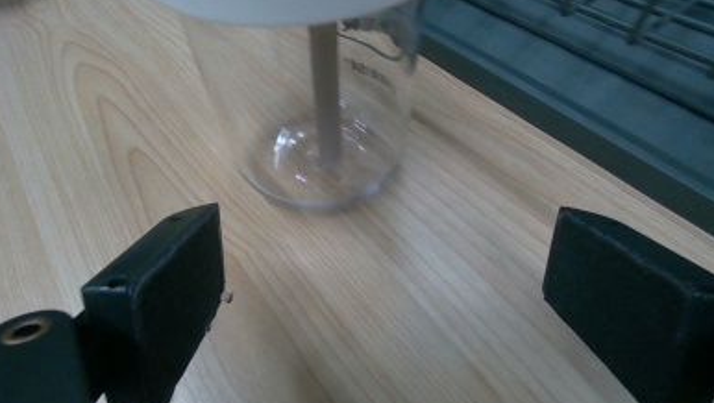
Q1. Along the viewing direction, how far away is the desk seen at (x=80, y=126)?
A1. 0.196 m

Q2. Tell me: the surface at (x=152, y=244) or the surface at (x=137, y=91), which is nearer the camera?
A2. the surface at (x=152, y=244)

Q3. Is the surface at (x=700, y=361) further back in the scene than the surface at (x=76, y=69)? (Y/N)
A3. N

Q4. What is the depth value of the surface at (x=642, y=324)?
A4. 0.070 m

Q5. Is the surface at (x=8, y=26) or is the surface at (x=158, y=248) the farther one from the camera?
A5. the surface at (x=8, y=26)

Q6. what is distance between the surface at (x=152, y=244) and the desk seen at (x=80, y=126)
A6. 0.166 m

